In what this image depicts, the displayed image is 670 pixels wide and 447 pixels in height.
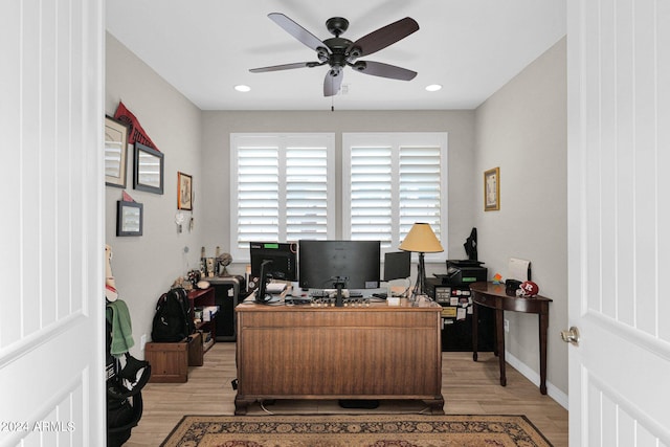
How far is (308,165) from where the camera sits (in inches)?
187

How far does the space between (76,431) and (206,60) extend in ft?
9.81

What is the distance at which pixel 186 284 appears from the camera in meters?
4.03

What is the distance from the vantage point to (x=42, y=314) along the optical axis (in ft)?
3.35

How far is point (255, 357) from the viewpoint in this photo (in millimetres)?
2791

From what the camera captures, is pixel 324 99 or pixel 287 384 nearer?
pixel 287 384

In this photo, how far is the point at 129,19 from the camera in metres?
2.62

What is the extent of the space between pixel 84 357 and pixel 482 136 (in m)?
4.46

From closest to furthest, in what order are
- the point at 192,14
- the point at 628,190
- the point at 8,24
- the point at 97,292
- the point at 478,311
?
the point at 8,24 → the point at 628,190 → the point at 97,292 → the point at 192,14 → the point at 478,311

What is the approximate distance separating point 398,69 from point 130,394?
2737 millimetres

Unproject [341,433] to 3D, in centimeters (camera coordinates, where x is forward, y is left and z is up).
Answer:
(252, -5, -143)

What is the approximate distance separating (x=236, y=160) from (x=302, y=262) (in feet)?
7.78

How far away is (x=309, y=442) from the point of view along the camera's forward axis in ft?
7.97

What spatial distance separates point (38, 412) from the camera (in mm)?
1004

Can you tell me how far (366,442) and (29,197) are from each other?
2312mm

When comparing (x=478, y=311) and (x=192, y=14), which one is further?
(x=478, y=311)

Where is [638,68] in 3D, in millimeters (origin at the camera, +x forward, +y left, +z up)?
(1008, -823, 421)

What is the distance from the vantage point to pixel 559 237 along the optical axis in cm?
295

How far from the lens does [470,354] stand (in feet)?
13.4

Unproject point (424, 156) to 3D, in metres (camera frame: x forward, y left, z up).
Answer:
(4.75, -1.15, 0.86)

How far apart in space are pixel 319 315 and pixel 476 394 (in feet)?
5.03

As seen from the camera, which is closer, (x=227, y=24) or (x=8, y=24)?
(x=8, y=24)

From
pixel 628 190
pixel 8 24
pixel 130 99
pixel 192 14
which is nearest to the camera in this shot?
pixel 8 24
